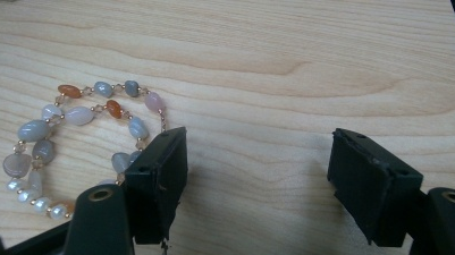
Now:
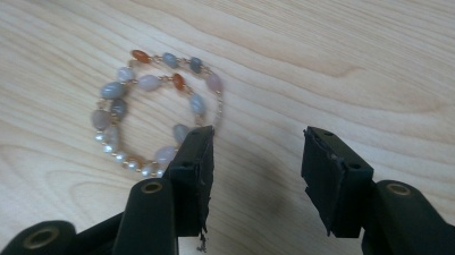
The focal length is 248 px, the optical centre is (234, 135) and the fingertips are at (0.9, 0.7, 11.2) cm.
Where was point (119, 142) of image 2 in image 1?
[45, 189]
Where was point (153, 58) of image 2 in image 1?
[84, 90]
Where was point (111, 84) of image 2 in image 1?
[31, 122]
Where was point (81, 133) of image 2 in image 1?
out of view
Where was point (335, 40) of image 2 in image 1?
[275, 42]
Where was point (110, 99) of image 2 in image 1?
[32, 141]
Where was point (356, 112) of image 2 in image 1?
[314, 104]
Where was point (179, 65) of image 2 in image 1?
[115, 93]
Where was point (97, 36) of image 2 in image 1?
[20, 82]
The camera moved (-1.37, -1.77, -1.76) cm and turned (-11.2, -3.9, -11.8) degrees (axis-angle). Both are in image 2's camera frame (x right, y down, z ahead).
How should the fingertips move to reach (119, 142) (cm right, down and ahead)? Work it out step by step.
Match in image 1: (45, 189)
Lens distortion: small
Corrected for the turn = (45, 189) rotated by (11.2, 3.9, 11.8) degrees = (70, 103)
Shift in x = 70 - 119 = -49 px
Pixels from centre = 70 - 234 = -164 px
Depth = (focal length · move right - pixels from centre · move ahead) / shift = (248 · (-1.37) - (-164) · (-1.76)) / (-49) = (-339.76 - 288.64) / (-49) = -628.4 / (-49) = 12.8 cm
Right of the camera = (x - centre x) · depth / focal length = (119 - 234) · 12.8 / 248 = -5.9 cm
Down from the camera = (y - centre y) · depth / focal length = (142 - 135) · 12.8 / 248 = 0.4 cm
Offset = (right, down, depth) - fingertips = (-5.9, 0.4, 12.8) - (0.9, 0.7, 11.2) = (-6.8, -0.3, 1.6) cm
Is that point where the fingertips would close? no
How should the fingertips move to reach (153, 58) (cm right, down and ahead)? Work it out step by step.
Match in image 1: (84, 90)
Lens distortion: small
Corrected for the turn = (84, 90) rotated by (11.2, 3.9, 11.8) degrees = (114, 11)
Shift in y = 11 - 58 = -47 px
Pixels from centre = 11 - 135 = -124 px
Depth = (focal length · move down - pixels from centre · move ahead) / shift = (248 · (-1.77) - (-124) · (-1.76)) / (-47) = (-438.96 - 218.24) / (-47) = -657.2 / (-47) = 14.0 cm
Right of the camera = (x - centre x) · depth / focal length = (153 - 234) · 14.0 / 248 = -4.6 cm
Down from the camera = (y - centre y) · depth / focal length = (58 - 135) · 14.0 / 248 = -4.3 cm
Offset = (right, down, depth) - fingertips = (-4.6, -4.3, 14.0) - (0.9, 0.7, 11.2) = (-5.5, -5.0, 2.8) cm
Is that point where the fingertips would close? no
